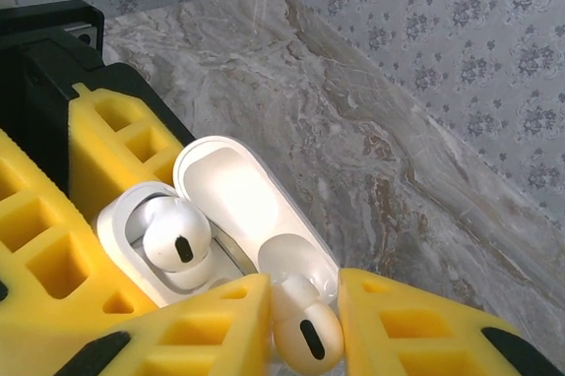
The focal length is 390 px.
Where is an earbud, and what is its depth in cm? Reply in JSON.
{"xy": [306, 327], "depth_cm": 8.4}
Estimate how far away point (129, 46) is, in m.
0.584
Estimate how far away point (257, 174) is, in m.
0.093
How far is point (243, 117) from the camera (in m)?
0.546
